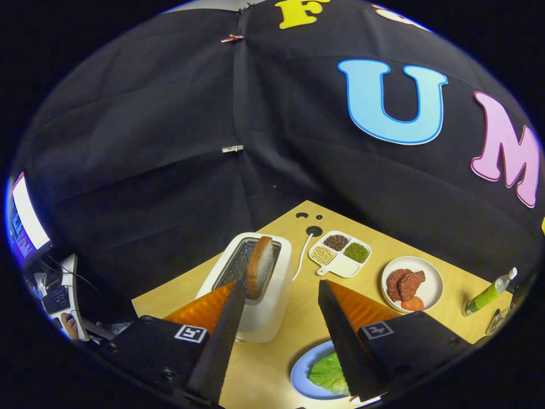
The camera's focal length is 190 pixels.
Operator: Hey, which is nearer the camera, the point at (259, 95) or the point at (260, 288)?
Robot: The point at (260, 288).
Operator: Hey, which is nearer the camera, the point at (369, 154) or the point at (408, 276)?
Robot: The point at (408, 276).
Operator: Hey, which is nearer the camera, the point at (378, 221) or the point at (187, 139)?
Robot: The point at (378, 221).
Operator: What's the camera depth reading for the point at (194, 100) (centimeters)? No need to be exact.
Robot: 63 cm.
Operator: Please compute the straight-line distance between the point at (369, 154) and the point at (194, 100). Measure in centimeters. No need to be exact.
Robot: 73 cm.
